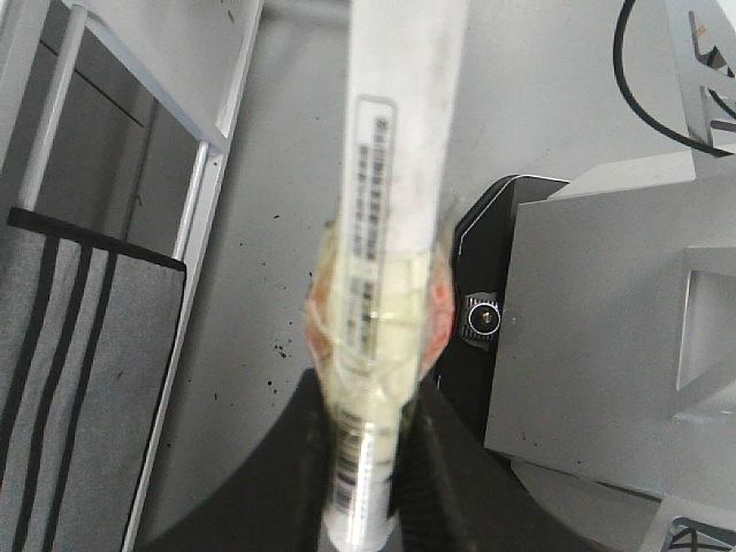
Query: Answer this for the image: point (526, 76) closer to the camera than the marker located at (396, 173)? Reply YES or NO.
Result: NO
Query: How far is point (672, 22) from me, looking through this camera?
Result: I'd say 40.7 centimetres.
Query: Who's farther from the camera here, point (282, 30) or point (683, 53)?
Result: Point (282, 30) is farther.
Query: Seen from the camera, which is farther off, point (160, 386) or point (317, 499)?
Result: Point (160, 386) lies farther out.
